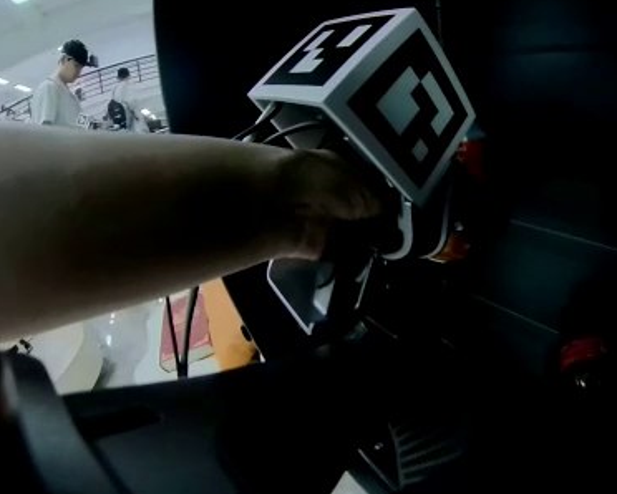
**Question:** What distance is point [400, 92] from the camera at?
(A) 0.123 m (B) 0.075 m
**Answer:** (B) 0.075 m

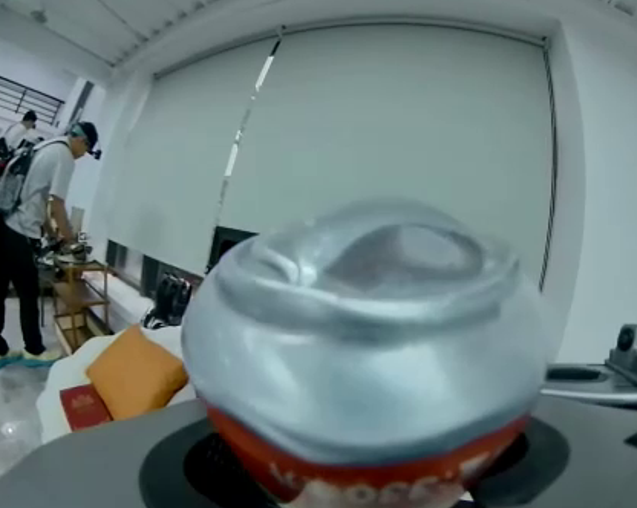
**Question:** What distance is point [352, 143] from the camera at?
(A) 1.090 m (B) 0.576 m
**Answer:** (A) 1.090 m

